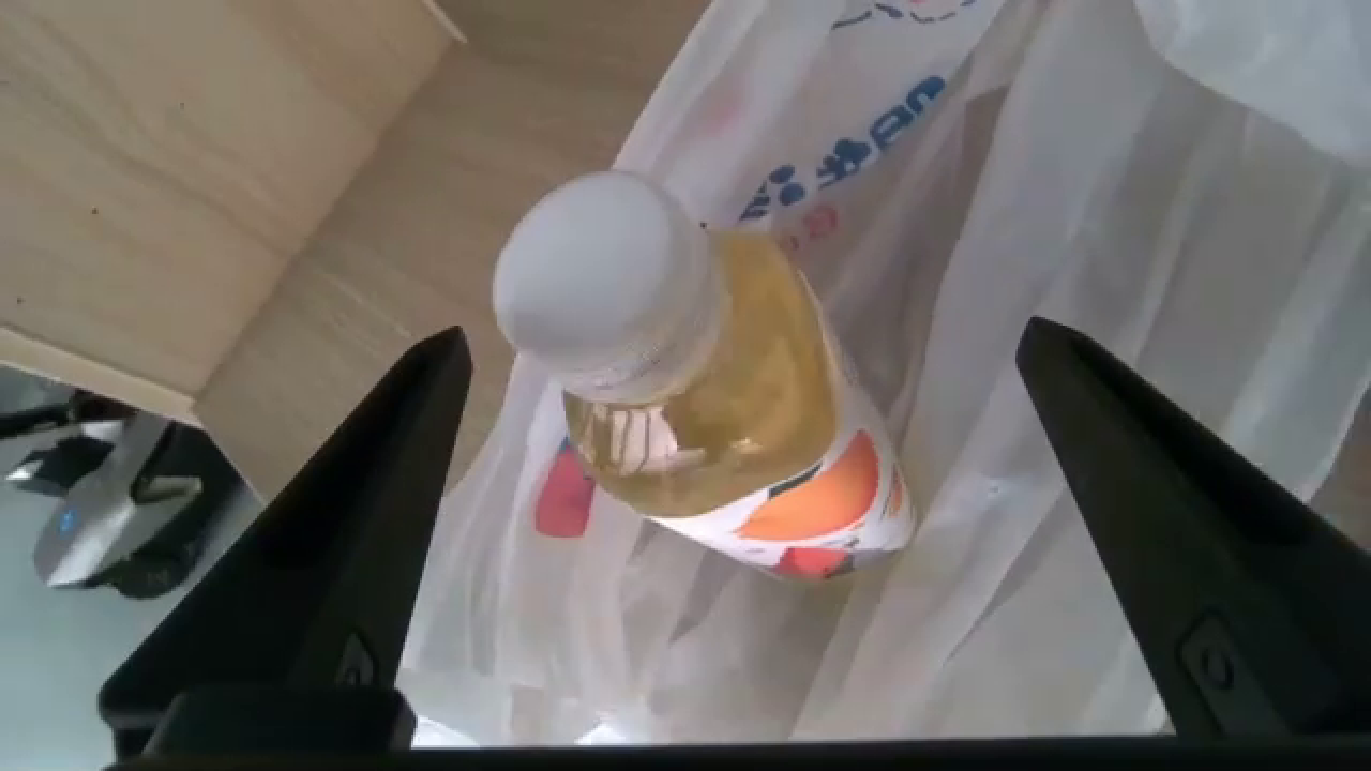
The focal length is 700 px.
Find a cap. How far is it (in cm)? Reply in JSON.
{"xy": [611, 296], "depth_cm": 10.9}
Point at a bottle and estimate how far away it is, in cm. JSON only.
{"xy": [725, 431], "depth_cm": 13.5}
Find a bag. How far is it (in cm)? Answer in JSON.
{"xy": [992, 170], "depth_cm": 27.2}
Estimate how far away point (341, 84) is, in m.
0.479
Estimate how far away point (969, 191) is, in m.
0.274
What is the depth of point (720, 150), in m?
0.210
